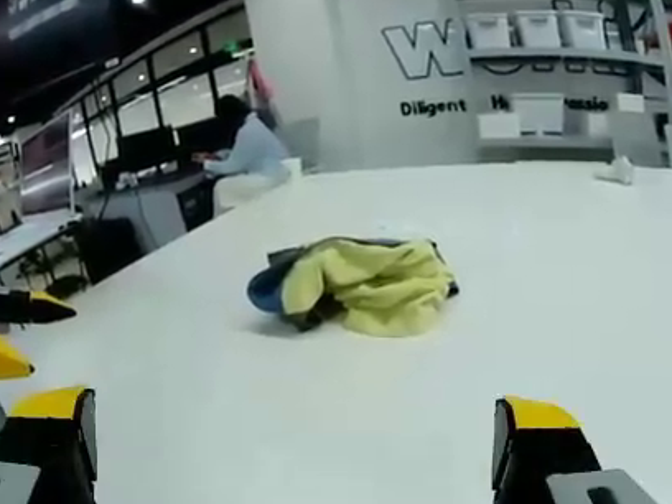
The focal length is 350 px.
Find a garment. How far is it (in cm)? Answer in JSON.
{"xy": [359, 284], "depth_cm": 35.7}
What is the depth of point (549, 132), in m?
1.740
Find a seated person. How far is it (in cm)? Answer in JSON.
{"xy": [244, 149], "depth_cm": 224.7}
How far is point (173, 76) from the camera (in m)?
3.977
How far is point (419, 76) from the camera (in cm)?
235.9
